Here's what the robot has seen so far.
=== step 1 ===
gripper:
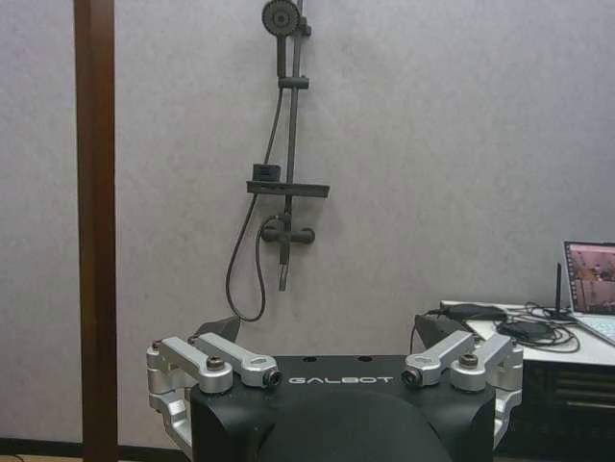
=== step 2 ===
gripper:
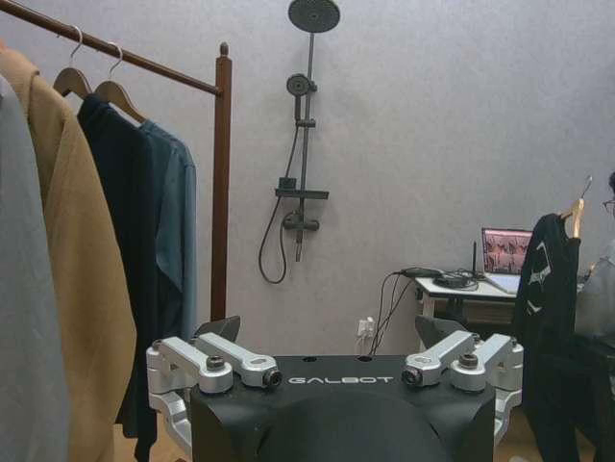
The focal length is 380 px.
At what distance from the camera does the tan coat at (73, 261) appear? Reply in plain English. It's about 0.55 m away.
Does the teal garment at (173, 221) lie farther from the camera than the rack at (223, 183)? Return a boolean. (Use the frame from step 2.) False
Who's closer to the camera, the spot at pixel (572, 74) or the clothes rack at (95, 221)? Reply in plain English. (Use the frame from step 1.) The clothes rack at (95, 221) is closer to the camera.
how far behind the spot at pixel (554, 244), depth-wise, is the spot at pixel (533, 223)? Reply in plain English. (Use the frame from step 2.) 0.87 m farther.
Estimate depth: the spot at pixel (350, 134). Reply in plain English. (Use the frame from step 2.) Depth: 2.00 m.
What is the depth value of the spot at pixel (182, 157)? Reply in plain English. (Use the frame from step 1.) The spot at pixel (182, 157) sits about 1.38 m away.
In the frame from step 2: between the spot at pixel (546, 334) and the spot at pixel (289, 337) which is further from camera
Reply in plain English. Looks like the spot at pixel (289, 337).
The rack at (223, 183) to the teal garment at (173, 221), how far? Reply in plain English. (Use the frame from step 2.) I'd say 0.44 m.
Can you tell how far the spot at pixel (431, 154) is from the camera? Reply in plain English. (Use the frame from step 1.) Somewhere near 1.35 m.
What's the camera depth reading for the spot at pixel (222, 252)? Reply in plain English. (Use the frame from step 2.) Roughly 1.21 m from the viewpoint.
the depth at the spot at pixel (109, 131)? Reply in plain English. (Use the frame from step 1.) Around 0.55 m.
